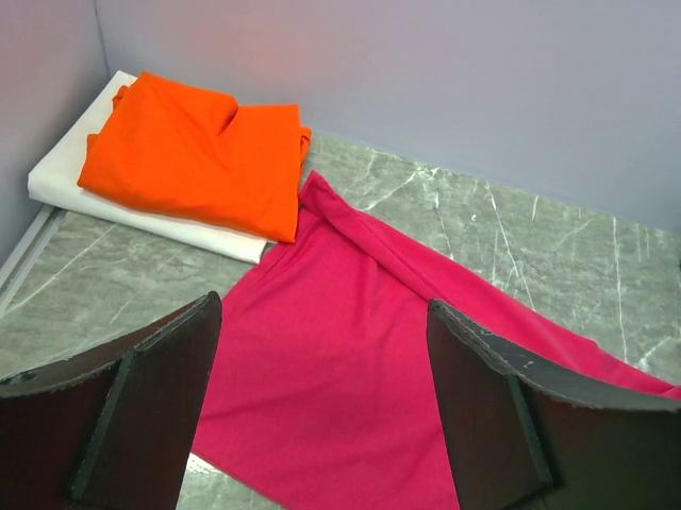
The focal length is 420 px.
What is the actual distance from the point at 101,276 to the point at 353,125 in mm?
399

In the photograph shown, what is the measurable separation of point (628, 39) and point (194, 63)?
550 millimetres

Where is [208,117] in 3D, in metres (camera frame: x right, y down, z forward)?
(-0.163, -0.175, 0.517)

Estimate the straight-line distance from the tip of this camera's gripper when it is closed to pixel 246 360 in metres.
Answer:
0.289

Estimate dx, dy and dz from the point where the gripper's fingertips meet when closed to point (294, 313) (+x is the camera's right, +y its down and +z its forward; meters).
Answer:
(-0.043, 0.043, 0.303)

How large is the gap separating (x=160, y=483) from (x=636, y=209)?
2.690ft

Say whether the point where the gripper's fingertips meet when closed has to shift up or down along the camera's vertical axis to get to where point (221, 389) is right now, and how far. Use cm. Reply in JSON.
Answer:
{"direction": "down", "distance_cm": 10.6}

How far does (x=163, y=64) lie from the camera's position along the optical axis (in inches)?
22.70

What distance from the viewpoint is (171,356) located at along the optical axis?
10.7 cm

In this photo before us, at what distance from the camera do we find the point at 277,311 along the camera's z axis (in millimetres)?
449

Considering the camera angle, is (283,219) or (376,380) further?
(283,219)

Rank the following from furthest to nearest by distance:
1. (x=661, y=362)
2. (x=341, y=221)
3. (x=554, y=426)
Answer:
(x=661, y=362) → (x=341, y=221) → (x=554, y=426)

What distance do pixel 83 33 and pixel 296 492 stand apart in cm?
57.9

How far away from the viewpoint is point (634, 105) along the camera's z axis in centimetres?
55.4

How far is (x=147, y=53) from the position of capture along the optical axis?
566 millimetres

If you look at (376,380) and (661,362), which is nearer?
(376,380)

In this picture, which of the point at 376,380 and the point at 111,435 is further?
the point at 376,380

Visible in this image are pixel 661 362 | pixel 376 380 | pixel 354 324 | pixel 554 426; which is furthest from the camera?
pixel 661 362

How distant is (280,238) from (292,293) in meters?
0.067

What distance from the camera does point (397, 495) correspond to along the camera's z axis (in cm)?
37.8

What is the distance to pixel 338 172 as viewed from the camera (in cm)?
59.4

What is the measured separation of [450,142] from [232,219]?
14.13 inches

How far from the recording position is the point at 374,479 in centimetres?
38.0

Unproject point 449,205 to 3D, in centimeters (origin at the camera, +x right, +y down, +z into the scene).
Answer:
(16.3, -7.7, 61.7)

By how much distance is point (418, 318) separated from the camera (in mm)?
489

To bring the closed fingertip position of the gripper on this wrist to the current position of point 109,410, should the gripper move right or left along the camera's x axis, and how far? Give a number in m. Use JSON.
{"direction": "left", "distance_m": 0.038}

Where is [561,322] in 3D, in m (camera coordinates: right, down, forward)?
(0.295, 0.086, 0.548)
